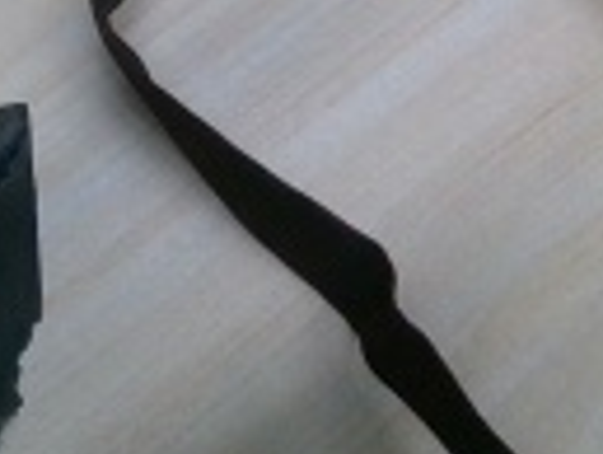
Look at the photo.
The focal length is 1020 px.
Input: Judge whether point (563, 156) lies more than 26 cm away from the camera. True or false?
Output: False.
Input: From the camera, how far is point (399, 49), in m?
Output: Around 0.177 m.
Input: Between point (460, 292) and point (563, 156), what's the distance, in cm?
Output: Looks like 3.1 cm.
